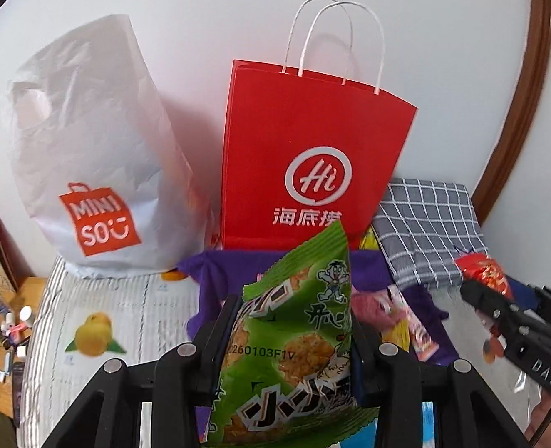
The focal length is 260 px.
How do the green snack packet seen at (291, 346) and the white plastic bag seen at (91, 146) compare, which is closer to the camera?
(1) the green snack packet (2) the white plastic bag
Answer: 1
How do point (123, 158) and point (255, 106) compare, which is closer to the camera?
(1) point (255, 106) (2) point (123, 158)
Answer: 2
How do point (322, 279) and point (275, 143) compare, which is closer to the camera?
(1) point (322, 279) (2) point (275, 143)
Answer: 1
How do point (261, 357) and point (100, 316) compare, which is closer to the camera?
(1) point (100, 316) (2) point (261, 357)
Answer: 2
